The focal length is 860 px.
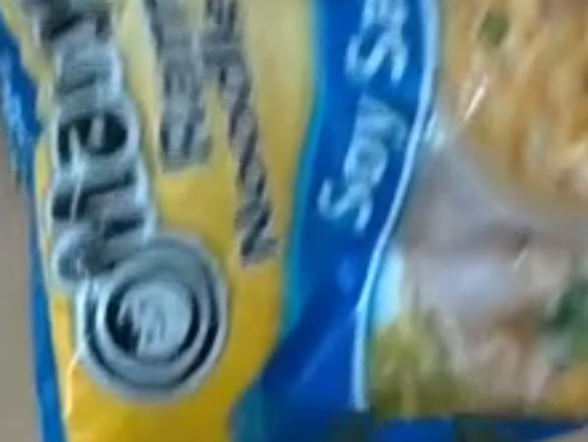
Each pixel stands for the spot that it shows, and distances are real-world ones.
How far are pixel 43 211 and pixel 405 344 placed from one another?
0.182 feet

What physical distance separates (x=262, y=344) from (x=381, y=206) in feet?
0.089

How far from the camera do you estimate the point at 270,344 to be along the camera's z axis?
126 millimetres

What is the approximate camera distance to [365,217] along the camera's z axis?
129 mm

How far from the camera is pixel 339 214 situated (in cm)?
12.8

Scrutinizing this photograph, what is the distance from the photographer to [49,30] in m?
0.119

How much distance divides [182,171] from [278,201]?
0.015m

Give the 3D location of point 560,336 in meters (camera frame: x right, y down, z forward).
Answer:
(0.041, 0.018, 0.131)

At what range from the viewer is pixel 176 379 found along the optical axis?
119 millimetres

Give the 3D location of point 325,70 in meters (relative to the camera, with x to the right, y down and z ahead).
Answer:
(0.005, -0.022, 0.128)

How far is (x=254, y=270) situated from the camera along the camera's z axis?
0.405 feet

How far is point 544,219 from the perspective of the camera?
0.131 meters

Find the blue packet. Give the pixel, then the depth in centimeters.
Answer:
(328, 158), 12.8 centimeters

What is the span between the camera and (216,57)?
0.401ft

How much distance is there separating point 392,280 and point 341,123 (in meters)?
0.024
